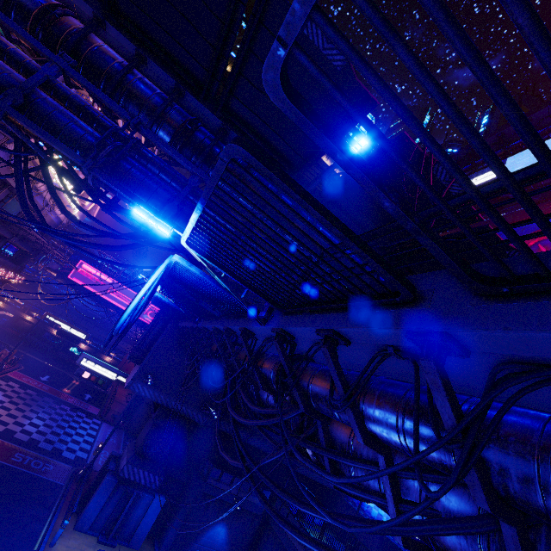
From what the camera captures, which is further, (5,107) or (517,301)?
(5,107)

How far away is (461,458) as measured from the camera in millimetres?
2193

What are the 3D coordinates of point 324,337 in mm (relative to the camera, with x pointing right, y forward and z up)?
(667, 3777, -844)

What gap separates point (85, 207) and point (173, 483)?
26199mm

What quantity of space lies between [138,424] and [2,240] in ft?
80.6

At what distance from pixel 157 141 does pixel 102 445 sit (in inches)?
893

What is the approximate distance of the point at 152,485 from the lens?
17.7 meters

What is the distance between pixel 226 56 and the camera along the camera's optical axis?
28.5 feet

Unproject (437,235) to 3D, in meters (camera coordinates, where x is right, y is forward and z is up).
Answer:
(1.15, 1.96, 0.28)

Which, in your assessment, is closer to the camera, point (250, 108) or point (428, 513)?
point (428, 513)

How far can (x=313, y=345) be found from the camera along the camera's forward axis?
4.89 metres

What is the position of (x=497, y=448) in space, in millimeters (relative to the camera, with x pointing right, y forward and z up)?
(1949, 2422, -1517)

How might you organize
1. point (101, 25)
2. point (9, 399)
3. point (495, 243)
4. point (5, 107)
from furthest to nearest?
point (9, 399), point (101, 25), point (5, 107), point (495, 243)

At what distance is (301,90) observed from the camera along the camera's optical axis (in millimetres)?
8469

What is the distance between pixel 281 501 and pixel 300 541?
19.9 metres

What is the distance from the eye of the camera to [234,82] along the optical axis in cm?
922

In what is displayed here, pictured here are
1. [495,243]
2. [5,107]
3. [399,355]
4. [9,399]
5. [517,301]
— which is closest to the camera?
[517,301]

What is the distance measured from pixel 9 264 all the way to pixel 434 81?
35345 millimetres

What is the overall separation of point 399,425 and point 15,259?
36.0 meters

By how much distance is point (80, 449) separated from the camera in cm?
2392

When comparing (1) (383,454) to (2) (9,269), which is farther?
(2) (9,269)

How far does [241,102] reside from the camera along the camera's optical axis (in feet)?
32.1

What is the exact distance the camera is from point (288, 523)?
4.78m
